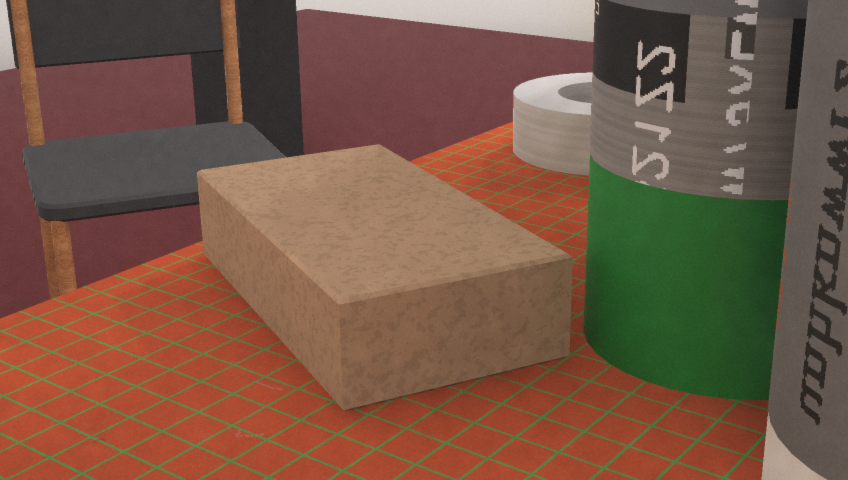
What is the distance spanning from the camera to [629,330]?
230 millimetres

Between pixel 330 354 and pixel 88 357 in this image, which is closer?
pixel 330 354

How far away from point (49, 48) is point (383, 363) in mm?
2088

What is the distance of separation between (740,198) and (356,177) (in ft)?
0.338

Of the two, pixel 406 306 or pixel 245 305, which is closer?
pixel 406 306

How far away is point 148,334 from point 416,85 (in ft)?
14.677

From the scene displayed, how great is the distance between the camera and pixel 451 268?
0.740ft

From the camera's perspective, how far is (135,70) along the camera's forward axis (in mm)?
5027

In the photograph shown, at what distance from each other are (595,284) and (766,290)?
0.037m

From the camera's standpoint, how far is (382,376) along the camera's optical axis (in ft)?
0.724

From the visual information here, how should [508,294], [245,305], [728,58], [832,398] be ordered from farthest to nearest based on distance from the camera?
1. [245,305]
2. [508,294]
3. [728,58]
4. [832,398]

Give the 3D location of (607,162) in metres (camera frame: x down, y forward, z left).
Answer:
(-0.015, 0.227, -0.035)

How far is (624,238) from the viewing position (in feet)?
0.741

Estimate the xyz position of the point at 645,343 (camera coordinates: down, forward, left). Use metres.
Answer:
(0.020, 0.228, -0.043)

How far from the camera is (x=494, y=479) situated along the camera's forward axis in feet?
0.648

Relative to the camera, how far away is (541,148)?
1.196 feet

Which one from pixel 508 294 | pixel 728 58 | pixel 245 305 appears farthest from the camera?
pixel 245 305

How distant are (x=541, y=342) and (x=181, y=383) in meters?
0.072

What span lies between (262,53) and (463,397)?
3199 millimetres

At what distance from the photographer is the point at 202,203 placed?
29.0 cm

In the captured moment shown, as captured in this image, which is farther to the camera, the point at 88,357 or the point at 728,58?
the point at 88,357

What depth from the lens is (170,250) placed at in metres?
2.966

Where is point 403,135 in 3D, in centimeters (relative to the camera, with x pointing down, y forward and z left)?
(-35.4, 397.2, 7.0)
